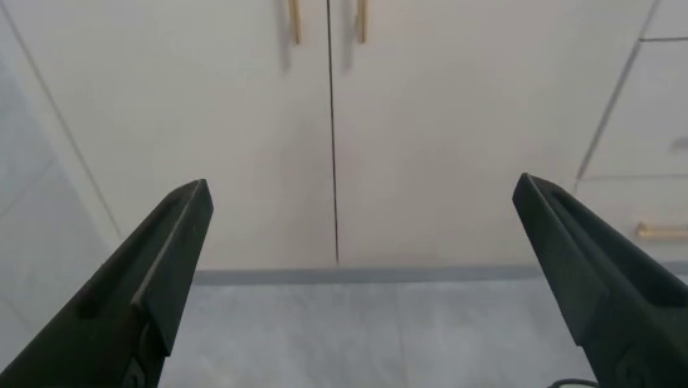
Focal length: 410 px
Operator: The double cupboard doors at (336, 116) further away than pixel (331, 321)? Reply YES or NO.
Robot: NO
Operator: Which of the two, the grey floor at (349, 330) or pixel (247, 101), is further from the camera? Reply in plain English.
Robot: Probably the grey floor at (349, 330).
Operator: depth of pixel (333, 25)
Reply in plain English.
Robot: About 460 millimetres from the camera.
